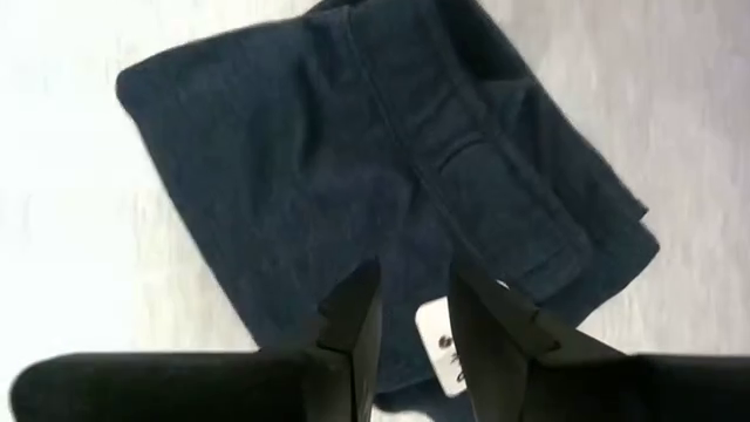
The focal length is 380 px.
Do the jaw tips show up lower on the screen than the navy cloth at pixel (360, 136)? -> yes
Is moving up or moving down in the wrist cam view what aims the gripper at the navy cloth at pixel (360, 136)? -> up
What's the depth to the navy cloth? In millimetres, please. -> 196
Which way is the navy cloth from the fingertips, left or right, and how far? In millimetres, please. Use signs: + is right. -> -19
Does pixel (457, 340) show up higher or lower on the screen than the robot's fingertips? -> lower
